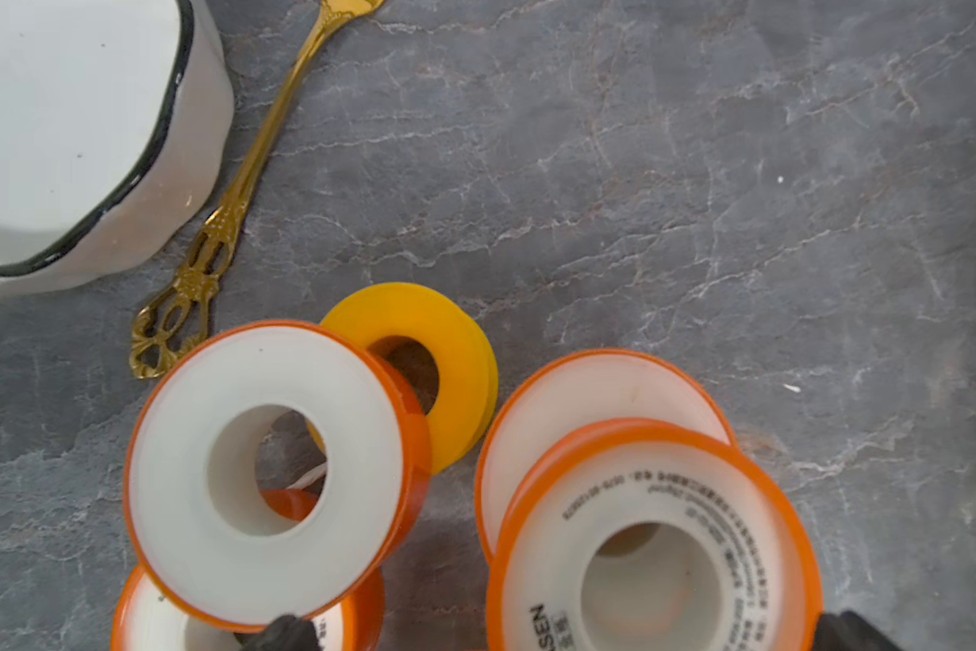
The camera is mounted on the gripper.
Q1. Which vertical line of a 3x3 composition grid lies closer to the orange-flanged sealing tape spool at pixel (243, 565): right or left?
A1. Left

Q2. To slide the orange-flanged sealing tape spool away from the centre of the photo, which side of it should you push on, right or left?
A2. Right

